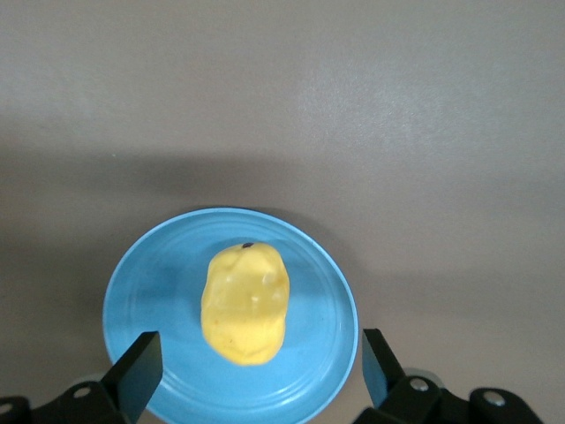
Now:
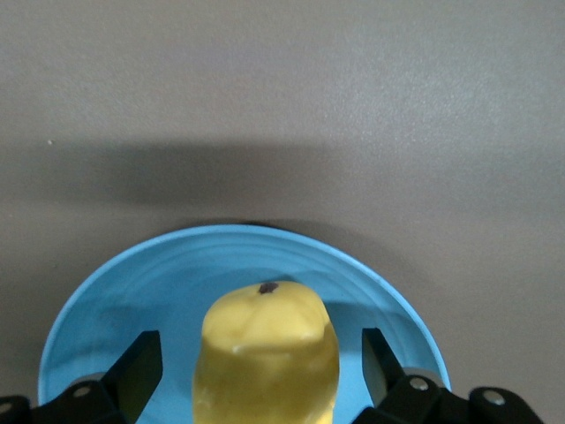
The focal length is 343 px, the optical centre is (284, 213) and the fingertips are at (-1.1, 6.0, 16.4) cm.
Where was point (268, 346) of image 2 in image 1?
[246, 275]
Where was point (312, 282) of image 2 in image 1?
[276, 246]
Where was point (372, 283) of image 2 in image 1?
[311, 246]
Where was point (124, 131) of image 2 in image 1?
[161, 149]
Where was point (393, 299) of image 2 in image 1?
[323, 256]
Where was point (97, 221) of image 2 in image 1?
[141, 205]
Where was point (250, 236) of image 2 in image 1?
[237, 215]
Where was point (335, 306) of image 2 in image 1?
[291, 263]
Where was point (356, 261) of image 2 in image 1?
[301, 232]
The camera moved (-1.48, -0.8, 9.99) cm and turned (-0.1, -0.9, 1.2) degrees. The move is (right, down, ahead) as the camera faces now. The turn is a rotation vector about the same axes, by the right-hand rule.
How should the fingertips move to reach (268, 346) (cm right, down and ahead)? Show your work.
Same point in image 1: (246, 275)
Lens distortion: small
With the camera's turn undone = (246, 275) rotated by (0.1, 0.9, -1.2) degrees = (253, 275)
Shift in y = 275 - 346 = -71 px
Pixels from centre = 275 - 213 = 62 px
Depth = (focal length * move down - pixels from centre * move ahead) / shift = (343 * (-0.8) - 62 * 9.99) / (-71) = (-274.4 - 619.38) / (-71) = -893.78 / (-71) = 12.6 cm
Right of the camera = (x - centre x) * depth / focal length = (268 - 284) * 12.6 / 343 = -0.6 cm
Down from the camera = (y - centre y) * depth / focal length = (346 - 213) * 12.6 / 343 = 4.9 cm
From the fingertips = (right, down, depth) - fingertips = (-0.6, 4.9, 12.6) - (-1.1, 6.0, 16.4) = (0.5, -1.1, -3.8) cm
Between the fingers? maybe
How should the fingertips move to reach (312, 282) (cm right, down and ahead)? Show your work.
Same point in image 1: (276, 246)
Lens distortion: small
With the camera's turn undone = (276, 246) rotated by (0.1, 0.9, -1.2) degrees = (282, 245)
Shift in y = 245 - 282 = -37 px
Pixels from centre = 245 - 213 = 32 px
Depth = (focal length * move down - pixels from centre * move ahead) / shift = (343 * (-0.8) - 32 * 9.99) / (-37) = (-274.4 - 319.68) / (-37) = -594.08 / (-37) = 16.1 cm
Right of the camera = (x - centre x) * depth / focal length = (312 - 284) * 16.1 / 343 = 1.3 cm
Down from the camera = (y - centre y) * depth / focal length = (282 - 213) * 16.1 / 343 = 3.2 cm
From the fingertips = (right, down, depth) - fingertips = (1.3, 3.2, 16.1) - (-1.1, 6.0, 16.4) = (2.4, -2.8, -0.3) cm
Between the fingers? no
